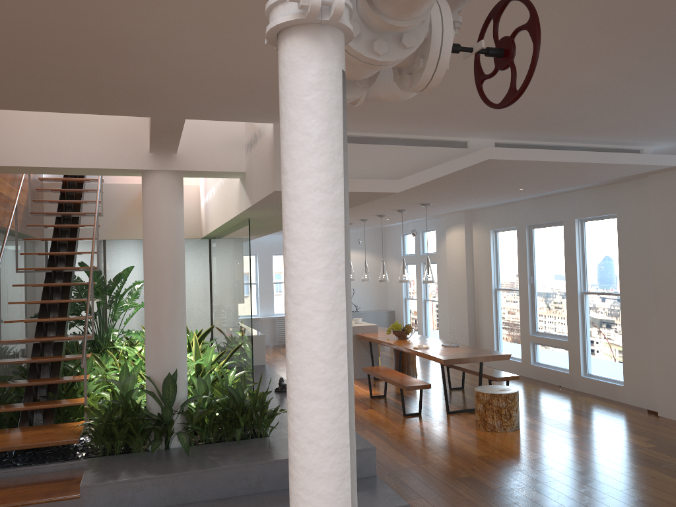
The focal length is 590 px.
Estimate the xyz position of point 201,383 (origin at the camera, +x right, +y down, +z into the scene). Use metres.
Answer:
(-1.13, 1.08, 4.87)

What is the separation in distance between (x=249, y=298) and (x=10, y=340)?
85.3 inches

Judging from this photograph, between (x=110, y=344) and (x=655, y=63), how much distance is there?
21.5ft

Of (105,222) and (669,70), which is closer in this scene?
(669,70)

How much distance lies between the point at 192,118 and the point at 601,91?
242 cm

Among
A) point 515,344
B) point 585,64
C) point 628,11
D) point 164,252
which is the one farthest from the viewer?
point 515,344

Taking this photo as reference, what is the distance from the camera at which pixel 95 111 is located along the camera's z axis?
11.2 ft

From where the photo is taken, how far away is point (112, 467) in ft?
13.8

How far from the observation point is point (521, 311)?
9.14 meters

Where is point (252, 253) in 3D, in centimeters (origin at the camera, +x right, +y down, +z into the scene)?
(-200, -1, 1373)

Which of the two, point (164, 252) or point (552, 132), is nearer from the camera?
point (552, 132)

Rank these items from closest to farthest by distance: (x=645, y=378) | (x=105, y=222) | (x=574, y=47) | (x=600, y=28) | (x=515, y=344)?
(x=600, y=28) → (x=574, y=47) → (x=645, y=378) → (x=105, y=222) → (x=515, y=344)

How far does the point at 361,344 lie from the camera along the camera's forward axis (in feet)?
30.6

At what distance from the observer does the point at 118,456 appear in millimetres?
4446

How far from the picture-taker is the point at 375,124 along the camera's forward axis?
3.92m

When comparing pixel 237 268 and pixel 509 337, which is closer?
pixel 237 268

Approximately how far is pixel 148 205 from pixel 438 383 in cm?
556

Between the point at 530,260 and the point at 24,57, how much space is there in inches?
307

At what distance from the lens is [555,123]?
159 inches

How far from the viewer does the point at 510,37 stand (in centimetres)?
139

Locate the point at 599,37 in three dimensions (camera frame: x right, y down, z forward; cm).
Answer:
(112, -93, 251)

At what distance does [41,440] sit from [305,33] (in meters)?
4.44

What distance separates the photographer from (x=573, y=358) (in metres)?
8.04
